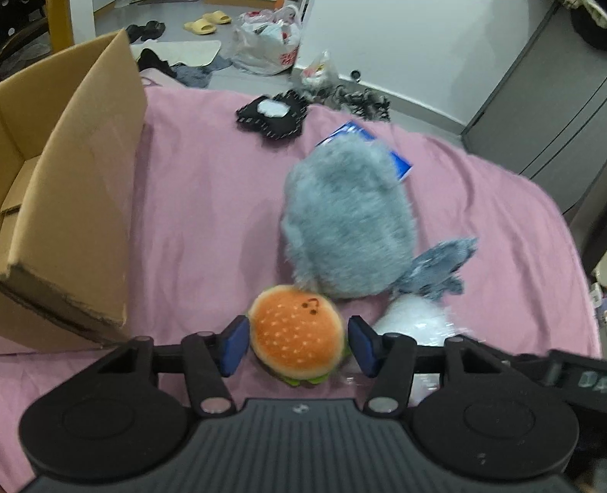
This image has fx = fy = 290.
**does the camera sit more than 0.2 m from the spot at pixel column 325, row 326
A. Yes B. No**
B.

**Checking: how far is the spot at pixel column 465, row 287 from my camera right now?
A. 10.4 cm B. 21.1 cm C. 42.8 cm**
B.

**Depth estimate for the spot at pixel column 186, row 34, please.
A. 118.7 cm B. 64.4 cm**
A.

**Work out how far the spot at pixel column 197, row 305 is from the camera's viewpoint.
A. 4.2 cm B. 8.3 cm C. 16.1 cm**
C.

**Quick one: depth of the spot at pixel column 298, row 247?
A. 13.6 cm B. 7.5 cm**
A.

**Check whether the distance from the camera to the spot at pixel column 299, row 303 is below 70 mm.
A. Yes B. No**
B.

